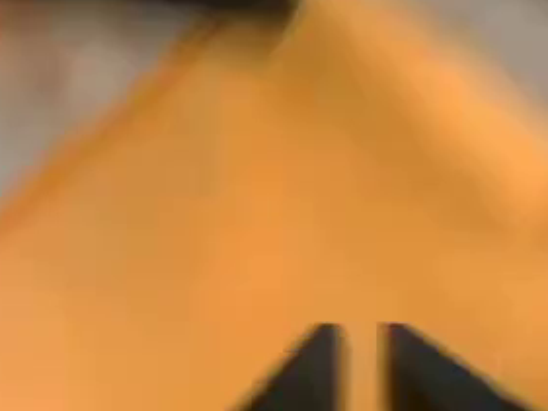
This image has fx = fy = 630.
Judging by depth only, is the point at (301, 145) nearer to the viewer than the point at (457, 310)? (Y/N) N
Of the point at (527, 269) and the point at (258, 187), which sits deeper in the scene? The point at (258, 187)
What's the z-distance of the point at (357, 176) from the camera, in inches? ~7.9 in
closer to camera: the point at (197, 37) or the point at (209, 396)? The point at (209, 396)
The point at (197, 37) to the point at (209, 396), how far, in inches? ~5.5 in
